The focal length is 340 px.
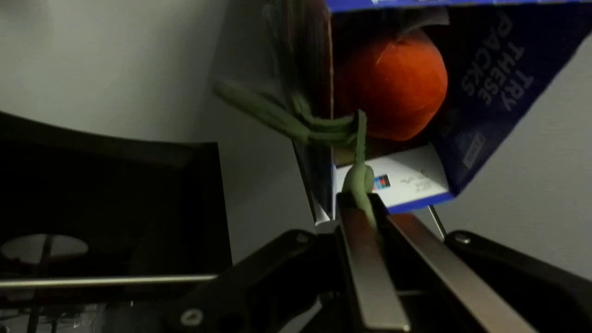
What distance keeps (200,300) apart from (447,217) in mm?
603

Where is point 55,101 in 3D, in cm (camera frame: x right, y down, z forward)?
(-31.6, -8.7, 44.3)

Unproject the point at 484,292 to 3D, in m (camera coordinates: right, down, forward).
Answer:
(0.047, 0.032, 0.086)

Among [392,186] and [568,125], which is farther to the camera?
[568,125]

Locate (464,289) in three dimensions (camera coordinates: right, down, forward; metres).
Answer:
(0.043, 0.031, 0.087)

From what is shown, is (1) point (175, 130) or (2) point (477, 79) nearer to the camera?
(2) point (477, 79)

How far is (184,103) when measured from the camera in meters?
0.49

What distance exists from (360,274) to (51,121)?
1.723 ft

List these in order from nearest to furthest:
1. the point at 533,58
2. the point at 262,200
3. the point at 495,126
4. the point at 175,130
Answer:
1. the point at 533,58
2. the point at 495,126
3. the point at 175,130
4. the point at 262,200

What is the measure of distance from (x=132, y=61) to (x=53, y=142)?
205 mm

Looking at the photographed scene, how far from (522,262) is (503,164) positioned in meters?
0.51

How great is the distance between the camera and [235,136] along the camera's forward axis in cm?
56.3

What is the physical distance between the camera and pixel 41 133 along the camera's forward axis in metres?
0.49

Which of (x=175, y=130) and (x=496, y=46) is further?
(x=175, y=130)

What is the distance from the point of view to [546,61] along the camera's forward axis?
9.60 inches

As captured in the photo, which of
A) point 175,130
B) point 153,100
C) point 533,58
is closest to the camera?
point 533,58

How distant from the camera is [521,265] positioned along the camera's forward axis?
106 mm

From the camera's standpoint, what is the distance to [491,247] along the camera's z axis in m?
0.12

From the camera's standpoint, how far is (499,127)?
0.30 meters

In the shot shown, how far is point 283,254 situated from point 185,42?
14.71 inches

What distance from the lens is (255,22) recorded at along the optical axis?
407 mm

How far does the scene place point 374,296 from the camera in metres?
0.08

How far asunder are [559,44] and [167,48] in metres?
0.39
